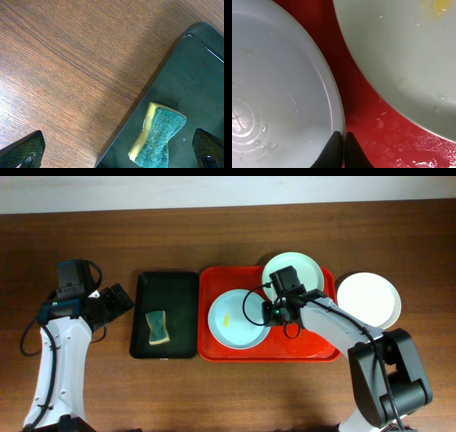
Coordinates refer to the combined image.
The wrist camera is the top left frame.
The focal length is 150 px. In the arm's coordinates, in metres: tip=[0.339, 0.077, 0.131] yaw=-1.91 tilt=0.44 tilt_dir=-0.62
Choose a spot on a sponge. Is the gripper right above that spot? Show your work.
Sponge: pixel (159, 136)
Spot straight below the gripper: (107, 103)
Error right in the image: about 0.074 m
Error up in the image: about -0.044 m
Image right, in the arm's axes = (cos(yaw), sin(yaw)) = (cos(-1.91), sin(-1.91)) = (-0.333, -0.943)
Image up, in the arm's axes = (-sin(yaw), cos(yaw)) = (0.943, -0.333)
Move = error right * image right + error up * image up = 0.074 * (-0.333, -0.943) + (-0.044) * (0.943, -0.333) = (-0.066, -0.055) m
Target = tip + move = (0.339, 0.077) + (-0.066, -0.055) = (0.273, 0.022) m
Distance to move = sqrt((-0.066)^2 + (-0.055)^2) = 0.086 m
Lined up (within 0.02 m)? 0.086 >= 0.02, so no
